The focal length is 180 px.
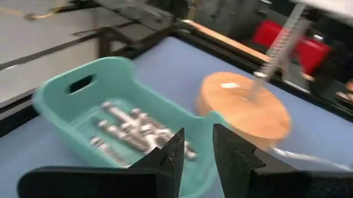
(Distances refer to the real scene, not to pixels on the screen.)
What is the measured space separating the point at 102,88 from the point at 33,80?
138.8 cm

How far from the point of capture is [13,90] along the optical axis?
1127 mm

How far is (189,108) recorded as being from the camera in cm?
26.0

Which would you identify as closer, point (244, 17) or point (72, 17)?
point (72, 17)

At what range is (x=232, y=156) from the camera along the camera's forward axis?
0.231 feet

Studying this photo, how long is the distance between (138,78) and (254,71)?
253mm

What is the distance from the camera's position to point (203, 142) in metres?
0.196

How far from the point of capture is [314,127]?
12.21 inches

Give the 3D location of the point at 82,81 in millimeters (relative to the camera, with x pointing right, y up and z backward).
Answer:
(-103, 21, -190)

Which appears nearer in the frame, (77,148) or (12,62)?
(77,148)

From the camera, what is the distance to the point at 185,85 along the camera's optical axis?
0.296 meters

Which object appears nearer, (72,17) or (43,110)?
(43,110)

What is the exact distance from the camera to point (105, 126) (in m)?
0.194

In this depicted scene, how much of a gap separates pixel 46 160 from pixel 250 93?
0.816 feet

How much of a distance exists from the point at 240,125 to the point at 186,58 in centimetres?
19.5

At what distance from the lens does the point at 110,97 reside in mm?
219

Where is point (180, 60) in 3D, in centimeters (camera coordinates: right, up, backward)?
(0.5, 7.9, -35.0)
